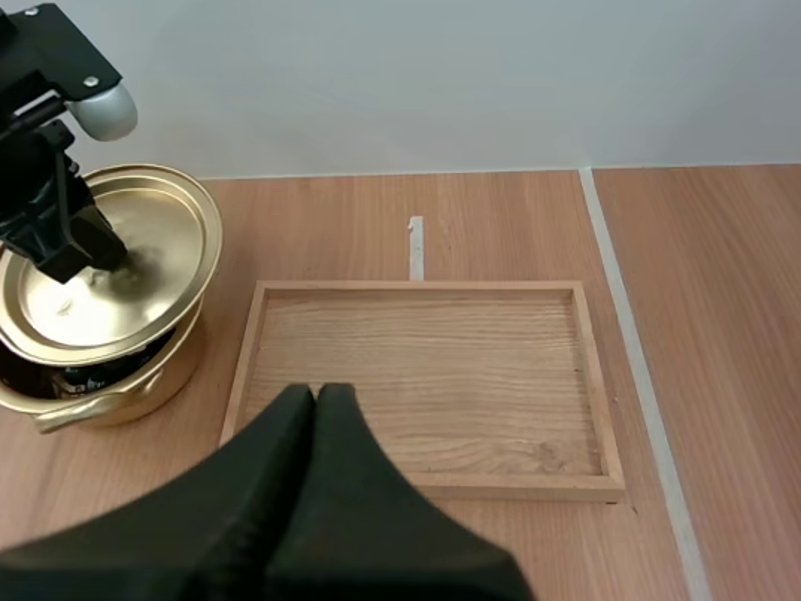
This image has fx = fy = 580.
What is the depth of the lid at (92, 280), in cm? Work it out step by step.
True span ≈ 16.7 cm
Edges: (10, 349), (203, 190)
Span in the image = √((203 - 10)² + (349 - 190)²) = 250 px
Depth = focal length · true span / span in the image = 580 · 16.7 / 250 = 38.7 cm
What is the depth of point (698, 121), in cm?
51.6
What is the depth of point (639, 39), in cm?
45.9
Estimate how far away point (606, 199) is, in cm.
53.5
